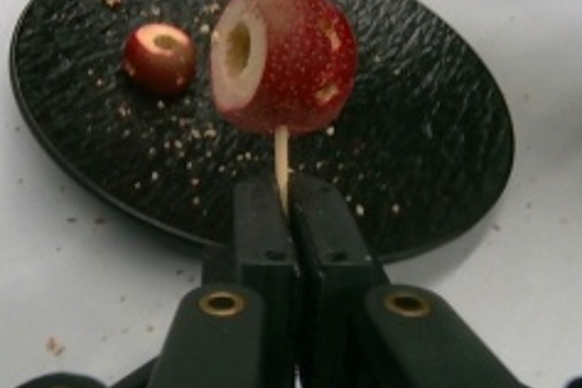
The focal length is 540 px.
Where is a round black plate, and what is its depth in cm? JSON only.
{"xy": [416, 151], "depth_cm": 21.7}
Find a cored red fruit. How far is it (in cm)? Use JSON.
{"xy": [281, 35], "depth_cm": 7.9}
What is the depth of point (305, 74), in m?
0.080
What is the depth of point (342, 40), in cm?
8.2
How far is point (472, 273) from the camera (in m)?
0.197
